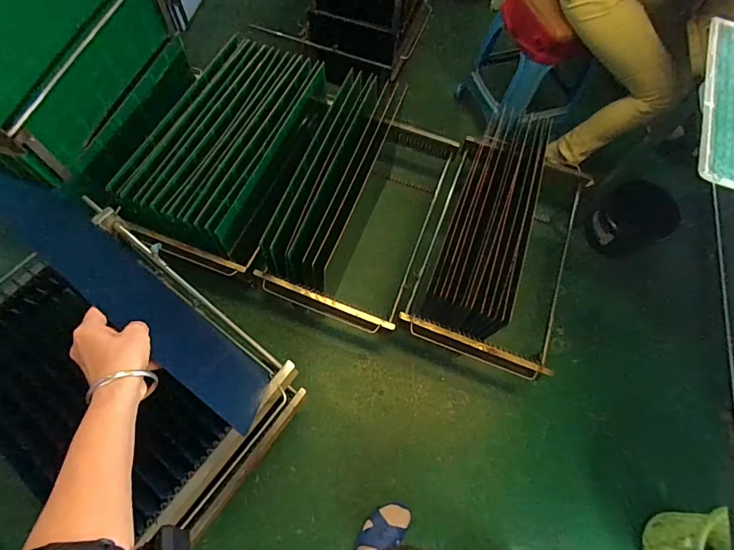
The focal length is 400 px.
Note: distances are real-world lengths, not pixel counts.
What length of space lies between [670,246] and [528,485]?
0.957 metres

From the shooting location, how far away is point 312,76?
4.000 ft

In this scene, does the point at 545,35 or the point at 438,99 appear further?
the point at 438,99

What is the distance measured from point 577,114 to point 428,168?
0.739 meters

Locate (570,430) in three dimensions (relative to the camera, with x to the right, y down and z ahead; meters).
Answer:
(0.630, 0.480, 1.299)

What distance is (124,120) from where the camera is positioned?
116.2 cm

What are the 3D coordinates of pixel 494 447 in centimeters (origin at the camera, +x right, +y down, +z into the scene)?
(38.7, 52.4, 127.1)

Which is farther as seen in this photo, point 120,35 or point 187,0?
point 187,0

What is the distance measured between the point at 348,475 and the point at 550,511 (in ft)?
1.947

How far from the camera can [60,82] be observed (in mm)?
895

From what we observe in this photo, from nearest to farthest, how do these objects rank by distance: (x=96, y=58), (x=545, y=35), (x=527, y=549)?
(x=96, y=58) → (x=527, y=549) → (x=545, y=35)

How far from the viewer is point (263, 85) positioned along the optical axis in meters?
1.202

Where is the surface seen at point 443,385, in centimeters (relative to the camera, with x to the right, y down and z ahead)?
(24.0, 35.1, 130.7)

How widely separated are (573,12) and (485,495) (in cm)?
150.0

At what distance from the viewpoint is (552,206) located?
5.150 feet

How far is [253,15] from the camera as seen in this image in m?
2.062

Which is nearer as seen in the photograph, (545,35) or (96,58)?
(96,58)

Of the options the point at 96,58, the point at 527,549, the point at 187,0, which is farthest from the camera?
the point at 187,0

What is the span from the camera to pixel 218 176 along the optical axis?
41.27 inches

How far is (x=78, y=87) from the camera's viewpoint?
95.8cm

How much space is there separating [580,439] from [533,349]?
0.290 metres

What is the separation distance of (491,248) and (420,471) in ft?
2.248

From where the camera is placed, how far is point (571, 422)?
1.305m
